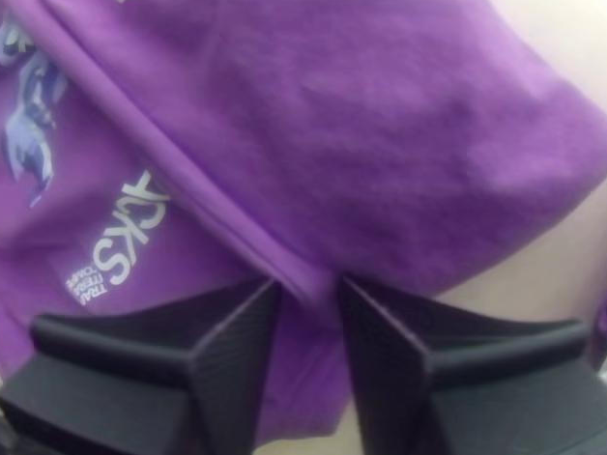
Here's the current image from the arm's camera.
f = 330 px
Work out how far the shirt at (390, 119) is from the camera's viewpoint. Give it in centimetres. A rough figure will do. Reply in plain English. Along the camera's viewing axis, the shirt at (390, 119) is 10 cm out.
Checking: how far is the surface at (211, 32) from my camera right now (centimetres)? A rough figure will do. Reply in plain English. The estimated depth of the surface at (211, 32) from the camera is 11 cm.
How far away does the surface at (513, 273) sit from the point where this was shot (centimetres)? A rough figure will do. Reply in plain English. Measured from the camera, the surface at (513, 273) is 12 cm away.
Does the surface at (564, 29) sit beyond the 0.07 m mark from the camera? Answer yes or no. Yes.
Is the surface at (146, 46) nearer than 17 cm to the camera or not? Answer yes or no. Yes.
